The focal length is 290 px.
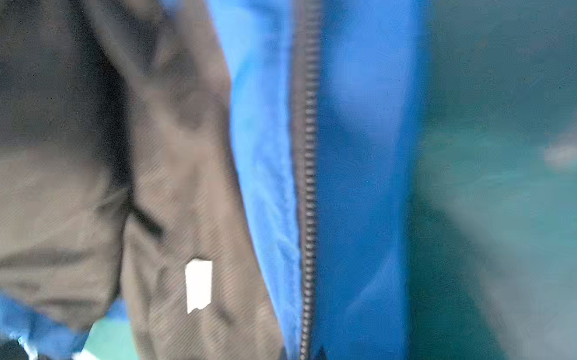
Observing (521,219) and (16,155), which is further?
(16,155)

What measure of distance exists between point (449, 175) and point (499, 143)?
28 mm

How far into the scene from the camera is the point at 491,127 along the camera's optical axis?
6.15 inches

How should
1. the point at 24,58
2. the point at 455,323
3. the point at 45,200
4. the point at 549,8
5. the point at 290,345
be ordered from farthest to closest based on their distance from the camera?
the point at 45,200, the point at 24,58, the point at 455,323, the point at 549,8, the point at 290,345

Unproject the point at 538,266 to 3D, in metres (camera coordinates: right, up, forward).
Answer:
(0.136, -0.044, 0.156)

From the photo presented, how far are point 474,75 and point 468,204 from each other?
0.066 m

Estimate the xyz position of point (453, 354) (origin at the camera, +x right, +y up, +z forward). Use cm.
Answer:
(10.6, -10.5, 18.2)

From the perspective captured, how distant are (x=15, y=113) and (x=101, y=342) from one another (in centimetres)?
29.0

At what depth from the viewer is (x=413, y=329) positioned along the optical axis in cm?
19.1

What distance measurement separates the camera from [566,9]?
0.137 meters

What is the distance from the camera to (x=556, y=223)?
150 millimetres

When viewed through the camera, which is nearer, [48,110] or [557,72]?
[557,72]

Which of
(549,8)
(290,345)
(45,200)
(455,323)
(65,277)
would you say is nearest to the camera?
(290,345)

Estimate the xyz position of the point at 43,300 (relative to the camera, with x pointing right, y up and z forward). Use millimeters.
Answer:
(-227, -106, 275)

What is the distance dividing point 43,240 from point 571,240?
0.366 meters

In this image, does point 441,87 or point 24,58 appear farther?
point 24,58

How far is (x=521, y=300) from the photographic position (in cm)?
16.2

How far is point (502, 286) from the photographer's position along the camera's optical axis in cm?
16.5

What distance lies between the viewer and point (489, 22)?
15.0 centimetres

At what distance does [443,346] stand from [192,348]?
0.693ft

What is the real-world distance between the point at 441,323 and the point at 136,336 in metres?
0.283

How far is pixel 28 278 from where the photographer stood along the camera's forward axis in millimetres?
261

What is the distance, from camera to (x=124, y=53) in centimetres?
21.6
